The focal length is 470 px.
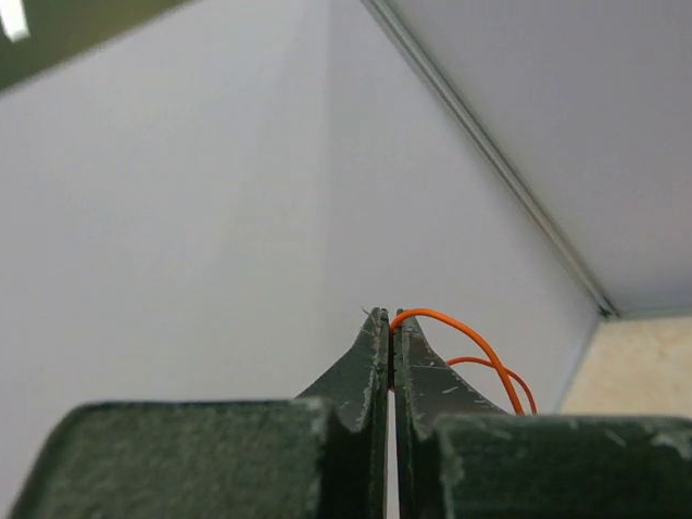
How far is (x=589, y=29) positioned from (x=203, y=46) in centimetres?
57.9

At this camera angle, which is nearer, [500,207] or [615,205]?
[615,205]

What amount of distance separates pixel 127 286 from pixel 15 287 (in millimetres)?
111

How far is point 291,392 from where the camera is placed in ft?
0.276

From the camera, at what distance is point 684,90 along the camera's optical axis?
63.1 cm

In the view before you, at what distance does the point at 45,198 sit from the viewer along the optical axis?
1.940 ft

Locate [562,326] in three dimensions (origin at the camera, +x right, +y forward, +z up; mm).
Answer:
(456, 946, -141)

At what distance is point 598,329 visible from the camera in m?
0.948

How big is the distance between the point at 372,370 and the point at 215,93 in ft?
2.314

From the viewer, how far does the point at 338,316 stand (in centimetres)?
73.0

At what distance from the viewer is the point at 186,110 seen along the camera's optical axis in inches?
27.13

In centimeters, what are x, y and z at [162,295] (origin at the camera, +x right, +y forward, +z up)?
(-23.4, 62.8, -4.7)

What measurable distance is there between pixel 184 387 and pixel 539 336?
0.661m

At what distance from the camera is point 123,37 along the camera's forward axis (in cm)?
67.0

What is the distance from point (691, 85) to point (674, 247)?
0.311 meters

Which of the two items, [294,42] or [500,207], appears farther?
[500,207]

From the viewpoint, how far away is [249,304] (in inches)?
26.59

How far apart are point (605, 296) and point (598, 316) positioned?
0.047 meters

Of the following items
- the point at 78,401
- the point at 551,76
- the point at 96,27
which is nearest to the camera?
the point at 78,401

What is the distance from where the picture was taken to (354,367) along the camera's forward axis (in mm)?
94

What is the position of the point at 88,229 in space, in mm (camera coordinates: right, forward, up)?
(-312, 605, 37)

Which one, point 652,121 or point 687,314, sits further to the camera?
point 687,314

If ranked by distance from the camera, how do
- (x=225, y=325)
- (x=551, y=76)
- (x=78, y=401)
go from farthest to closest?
1. (x=551, y=76)
2. (x=225, y=325)
3. (x=78, y=401)
